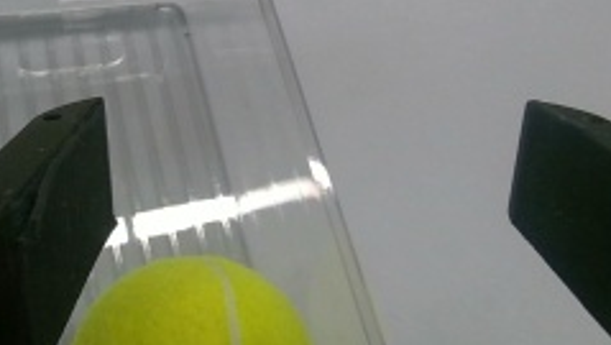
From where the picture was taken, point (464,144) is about 262 millimetres away.
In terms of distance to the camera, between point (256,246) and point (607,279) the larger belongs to point (256,246).
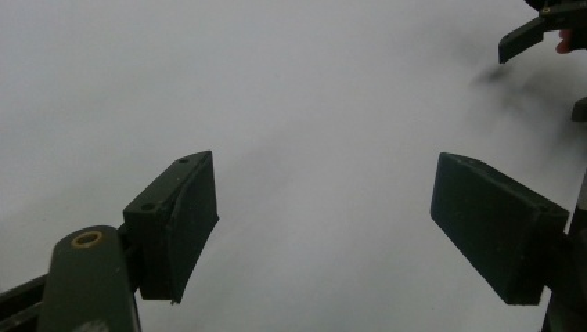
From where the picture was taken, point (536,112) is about 301 millimetres away.
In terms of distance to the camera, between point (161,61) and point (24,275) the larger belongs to point (161,61).
